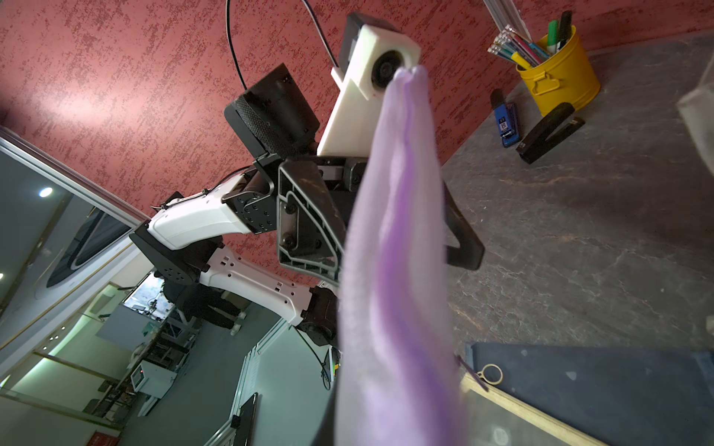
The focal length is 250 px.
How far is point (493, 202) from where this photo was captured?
0.49 metres

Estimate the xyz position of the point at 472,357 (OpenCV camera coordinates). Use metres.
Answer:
(0.171, 0.186, 0.358)

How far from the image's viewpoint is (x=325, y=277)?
0.442ft

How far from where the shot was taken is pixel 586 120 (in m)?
0.44

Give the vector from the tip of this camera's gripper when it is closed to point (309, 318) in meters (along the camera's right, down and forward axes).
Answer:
(-0.081, 0.126, 0.378)

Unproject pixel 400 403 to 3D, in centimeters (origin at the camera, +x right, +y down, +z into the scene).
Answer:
(1.5, 5.4, 7.8)

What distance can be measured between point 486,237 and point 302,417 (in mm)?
525

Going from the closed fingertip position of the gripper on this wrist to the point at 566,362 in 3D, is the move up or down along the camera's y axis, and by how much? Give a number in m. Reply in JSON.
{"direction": "down", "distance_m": 0.100}

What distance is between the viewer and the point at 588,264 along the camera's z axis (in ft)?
1.04

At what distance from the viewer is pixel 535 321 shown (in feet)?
1.07

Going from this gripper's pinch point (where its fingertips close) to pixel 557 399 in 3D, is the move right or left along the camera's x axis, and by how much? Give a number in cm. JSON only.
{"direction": "right", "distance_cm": 22.0}

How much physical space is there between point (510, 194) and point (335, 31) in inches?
20.86

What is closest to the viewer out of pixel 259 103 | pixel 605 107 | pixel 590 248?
pixel 259 103

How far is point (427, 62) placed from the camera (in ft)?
2.18

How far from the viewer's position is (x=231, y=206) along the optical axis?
28.5cm

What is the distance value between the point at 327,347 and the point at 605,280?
1.766ft

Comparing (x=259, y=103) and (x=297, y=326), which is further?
(x=297, y=326)

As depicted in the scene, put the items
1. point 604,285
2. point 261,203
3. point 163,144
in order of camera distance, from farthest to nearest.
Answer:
point 163,144 → point 604,285 → point 261,203

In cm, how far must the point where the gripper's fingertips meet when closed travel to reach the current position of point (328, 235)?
5.5

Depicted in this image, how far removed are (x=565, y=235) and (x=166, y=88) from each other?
0.85 m

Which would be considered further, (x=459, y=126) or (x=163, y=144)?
(x=459, y=126)

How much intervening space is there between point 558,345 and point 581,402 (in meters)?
0.05

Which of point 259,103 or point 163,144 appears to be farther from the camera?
point 163,144

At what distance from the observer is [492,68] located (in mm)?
694

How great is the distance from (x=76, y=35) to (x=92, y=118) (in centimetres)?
16.2

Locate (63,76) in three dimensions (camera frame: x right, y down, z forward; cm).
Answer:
(-65.8, -30.0, 56.9)

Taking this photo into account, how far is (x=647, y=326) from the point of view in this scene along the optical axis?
25.1 cm
